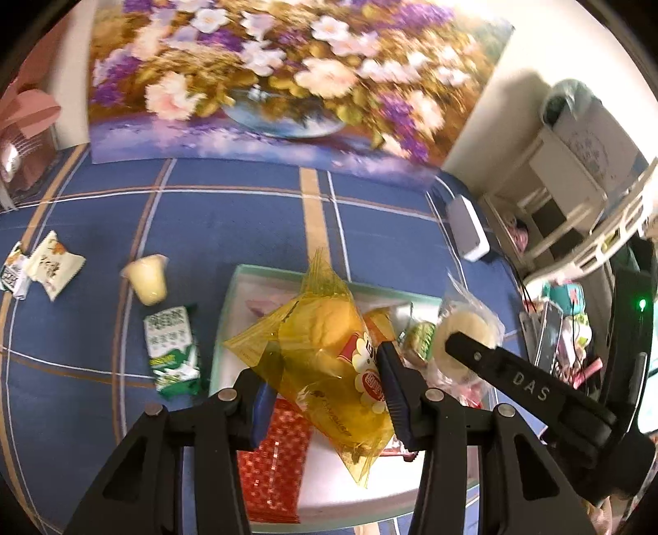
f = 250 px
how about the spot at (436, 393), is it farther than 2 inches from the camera Yes
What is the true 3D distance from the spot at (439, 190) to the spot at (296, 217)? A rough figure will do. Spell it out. Twelve inches
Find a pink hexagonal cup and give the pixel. Not in view
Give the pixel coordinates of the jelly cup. (146, 278)
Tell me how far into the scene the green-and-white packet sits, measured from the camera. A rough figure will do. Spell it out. Seven inches
